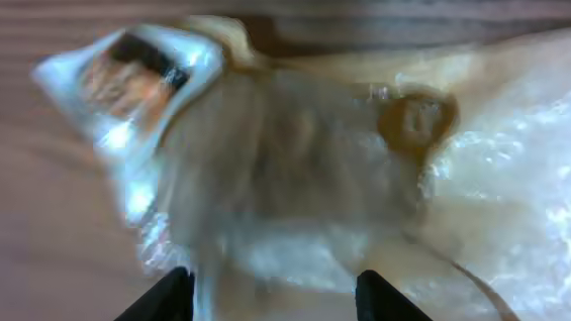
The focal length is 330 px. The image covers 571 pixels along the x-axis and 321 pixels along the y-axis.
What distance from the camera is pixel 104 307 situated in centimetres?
19.3

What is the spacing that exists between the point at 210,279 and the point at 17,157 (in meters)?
0.113

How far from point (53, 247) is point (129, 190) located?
68 millimetres

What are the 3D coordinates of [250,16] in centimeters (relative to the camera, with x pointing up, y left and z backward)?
(5.4, 1.3, -12.3)

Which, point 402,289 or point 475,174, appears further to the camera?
point 402,289

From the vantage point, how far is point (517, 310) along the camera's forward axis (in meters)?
0.151

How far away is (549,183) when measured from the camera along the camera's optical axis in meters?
0.128

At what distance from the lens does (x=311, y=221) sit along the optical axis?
148 mm

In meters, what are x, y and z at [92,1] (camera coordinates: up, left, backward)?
(0.063, 0.076, -0.128)

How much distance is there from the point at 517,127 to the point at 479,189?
0.090ft

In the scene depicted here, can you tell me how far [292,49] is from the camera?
0.411ft

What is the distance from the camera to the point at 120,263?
0.583 feet

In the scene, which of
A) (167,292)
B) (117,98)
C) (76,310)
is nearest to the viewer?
(167,292)

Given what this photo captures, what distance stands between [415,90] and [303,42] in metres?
0.046

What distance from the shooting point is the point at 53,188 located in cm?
16.5

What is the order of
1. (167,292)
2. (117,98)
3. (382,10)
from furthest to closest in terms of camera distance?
(117,98) → (382,10) → (167,292)

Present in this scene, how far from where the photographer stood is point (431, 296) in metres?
0.155

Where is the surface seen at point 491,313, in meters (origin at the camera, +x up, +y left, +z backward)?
(-0.073, -0.099, -0.154)

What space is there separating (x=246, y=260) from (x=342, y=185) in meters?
0.062

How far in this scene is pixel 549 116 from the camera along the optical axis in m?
0.119

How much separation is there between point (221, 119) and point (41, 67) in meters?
0.083

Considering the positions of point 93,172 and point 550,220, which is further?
point 93,172

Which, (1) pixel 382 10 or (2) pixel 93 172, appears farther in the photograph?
(2) pixel 93 172
